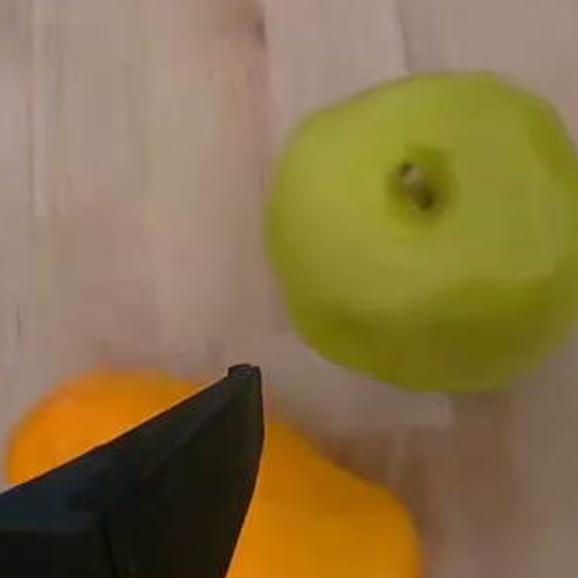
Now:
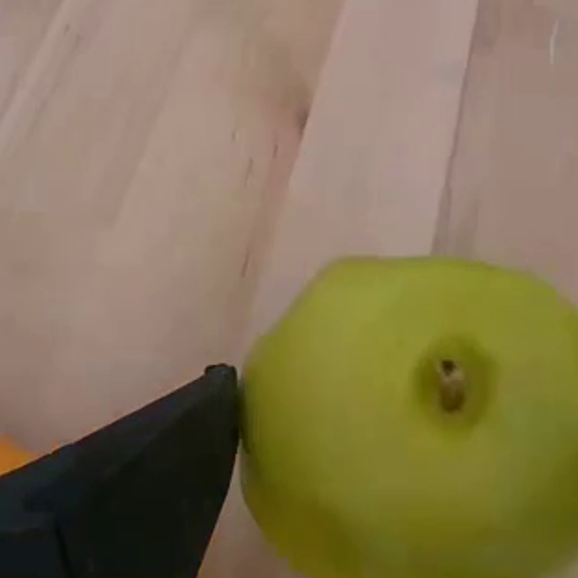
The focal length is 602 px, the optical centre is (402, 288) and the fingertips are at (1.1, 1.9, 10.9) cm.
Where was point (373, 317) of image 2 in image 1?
[349, 154]
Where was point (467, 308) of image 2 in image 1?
[427, 115]
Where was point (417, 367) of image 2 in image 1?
[387, 177]
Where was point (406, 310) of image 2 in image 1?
[375, 137]
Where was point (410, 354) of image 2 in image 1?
[380, 168]
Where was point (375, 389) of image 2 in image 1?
[357, 205]
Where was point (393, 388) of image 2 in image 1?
[372, 199]
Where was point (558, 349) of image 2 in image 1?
[508, 126]
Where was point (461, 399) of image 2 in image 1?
[430, 195]
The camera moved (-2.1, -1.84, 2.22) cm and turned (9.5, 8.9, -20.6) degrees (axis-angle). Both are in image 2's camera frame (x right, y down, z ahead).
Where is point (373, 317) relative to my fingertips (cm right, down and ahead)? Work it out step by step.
In image 1: (349, 154)
Lens distortion: small
With the camera's turn undone = (349, 154) rotated by (-9.5, -8.9, 20.6) degrees = (290, 226)
Parallax in y = 226 - 317 = -91 px
Pixels from centre = 226 - 288 = -62 px
Depth = (focal length · move down - pixels from centre · move ahead) / parallax = (602 · (-1.84) - (-62) · 2.22) / (-91) = (-1107.68 - (-137.64)) / (-91) = -970.04 / (-91) = 10.7 cm
Right of the camera = (x - centre x) · depth / focal length = (373 - 402) · 10.7 / 602 = -0.5 cm
Down from the camera = (y - centre y) · depth / focal length = (317 - 288) · 10.7 / 602 = 0.5 cm
Offset = (right, down, depth) - fingertips = (-0.5, 0.5, 10.7) - (1.1, 1.9, 10.9) = (-1.6, -1.4, -0.2) cm
Between the fingers? maybe
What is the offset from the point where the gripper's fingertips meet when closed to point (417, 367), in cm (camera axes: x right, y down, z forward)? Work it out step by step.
In image 1: (387, 177)
Lens distortion: small
With the camera's turn undone = (387, 177) rotated by (-9.5, -8.9, 20.6) degrees = (318, 261)
Parallax in y = 261 - 367 = -106 px
Pixels from centre = 261 - 288 = -27 px
Depth = (focal length · move down - pixels from centre · move ahead) / parallax = (602 · (-1.84) - (-27) · 2.22) / (-106) = (-1107.68 - (-59.94)) / (-106) = -1047.74 / (-106) = 9.9 cm
Right of the camera = (x - centre x) · depth / focal length = (417 - 402) · 9.9 / 602 = 0.2 cm
Down from the camera = (y - centre y) · depth / focal length = (367 - 288) · 9.9 / 602 = 1.3 cm
Offset = (right, down, depth) - fingertips = (0.2, 1.3, 9.9) - (1.1, 1.9, 10.9) = (-0.9, -0.6, -1.0) cm
Between the fingers? yes
